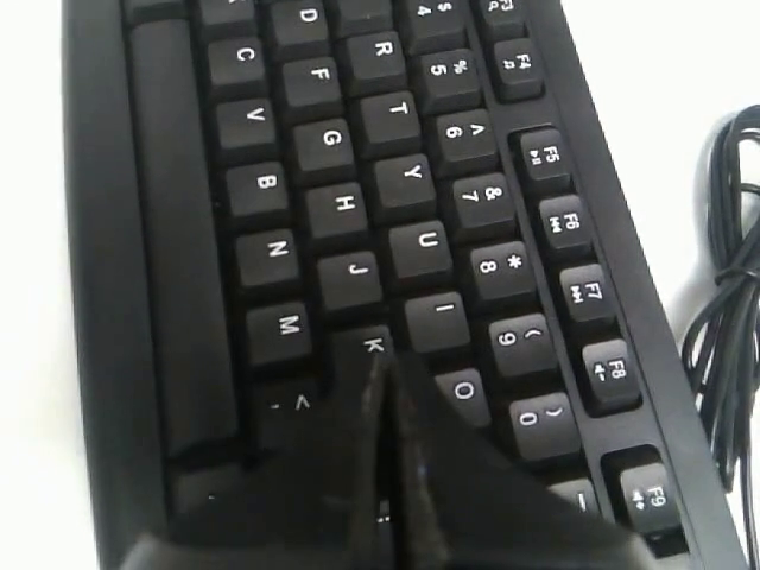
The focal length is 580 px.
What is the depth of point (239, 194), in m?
0.15
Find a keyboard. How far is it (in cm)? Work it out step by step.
Position in the image: (320, 143)
Endpoints: (74, 285), (652, 285)
Apparent span = 652 − 74 = 578 px
Physical span ≈ 14.9 cm
Depth = focal length × physical span / apparent span = 580 × 14.9 / 578 = 15.0 cm
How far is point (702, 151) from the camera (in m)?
0.19
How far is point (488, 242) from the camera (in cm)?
15.2
